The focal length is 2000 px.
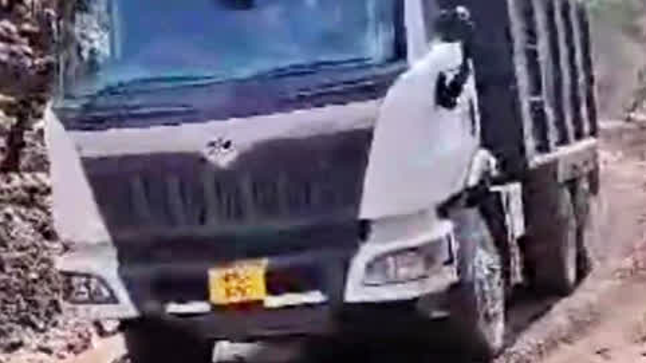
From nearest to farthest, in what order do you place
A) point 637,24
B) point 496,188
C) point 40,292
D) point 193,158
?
point 193,158 < point 496,188 < point 40,292 < point 637,24

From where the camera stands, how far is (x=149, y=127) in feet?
33.2

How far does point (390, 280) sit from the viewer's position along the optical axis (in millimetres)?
10239

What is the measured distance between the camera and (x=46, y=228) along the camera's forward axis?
1551cm

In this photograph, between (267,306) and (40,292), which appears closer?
(267,306)

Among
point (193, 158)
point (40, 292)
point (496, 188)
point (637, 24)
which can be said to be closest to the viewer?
point (193, 158)

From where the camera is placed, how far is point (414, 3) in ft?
34.3

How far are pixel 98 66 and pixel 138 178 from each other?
705 millimetres

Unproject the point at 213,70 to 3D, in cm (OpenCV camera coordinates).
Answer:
(-56, -57, 1031)

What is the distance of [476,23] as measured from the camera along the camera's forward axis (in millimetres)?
12073

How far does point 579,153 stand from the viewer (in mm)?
15541

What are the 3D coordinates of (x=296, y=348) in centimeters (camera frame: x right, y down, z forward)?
(-16, 106, 1271)

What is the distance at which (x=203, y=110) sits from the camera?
398 inches

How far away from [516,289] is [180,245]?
4220 mm

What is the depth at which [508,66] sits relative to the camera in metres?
12.2

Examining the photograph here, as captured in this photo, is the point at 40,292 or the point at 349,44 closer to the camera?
the point at 349,44

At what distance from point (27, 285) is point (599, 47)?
36.0 meters

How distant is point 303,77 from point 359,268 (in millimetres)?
1014

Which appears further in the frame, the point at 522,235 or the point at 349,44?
the point at 522,235

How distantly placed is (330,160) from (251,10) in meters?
0.94

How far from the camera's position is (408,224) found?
10.3 m

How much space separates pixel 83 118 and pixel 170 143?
1.70ft

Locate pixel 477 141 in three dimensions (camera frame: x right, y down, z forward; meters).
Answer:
(0.89, -0.23, 11.47)
